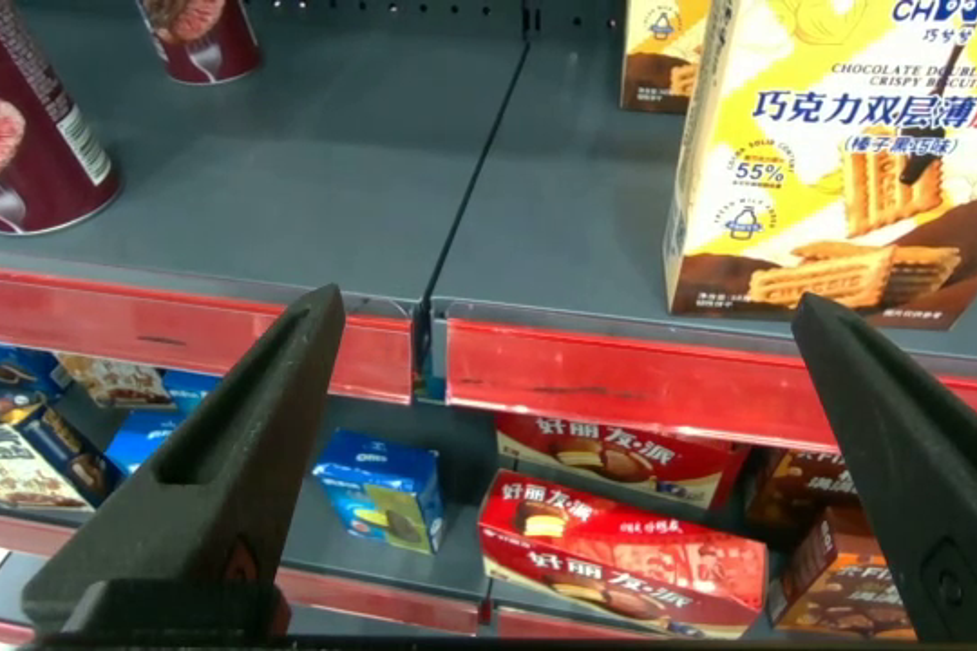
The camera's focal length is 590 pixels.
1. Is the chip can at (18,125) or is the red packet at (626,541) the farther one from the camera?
red packet
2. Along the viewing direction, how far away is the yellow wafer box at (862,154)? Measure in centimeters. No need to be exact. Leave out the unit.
19
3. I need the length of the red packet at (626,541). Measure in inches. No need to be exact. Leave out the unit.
10
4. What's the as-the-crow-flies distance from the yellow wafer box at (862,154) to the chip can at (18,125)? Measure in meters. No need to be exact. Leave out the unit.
0.35
